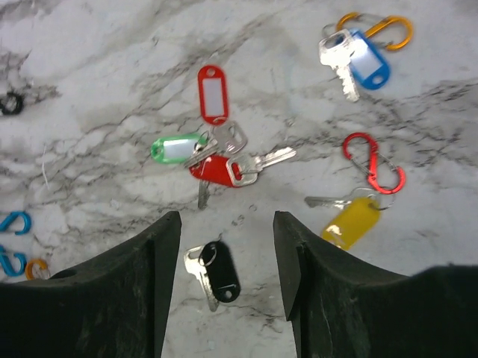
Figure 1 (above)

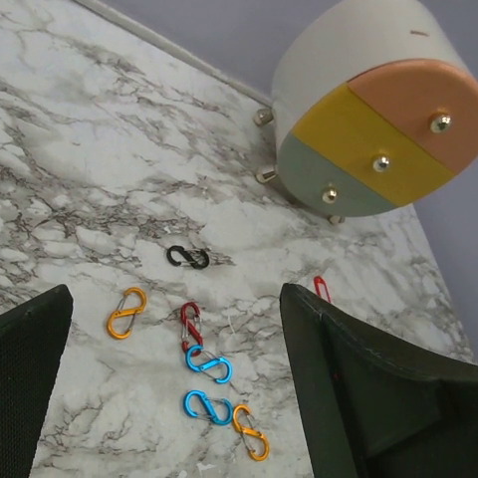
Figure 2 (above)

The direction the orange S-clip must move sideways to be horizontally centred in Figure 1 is left.
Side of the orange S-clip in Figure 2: left.
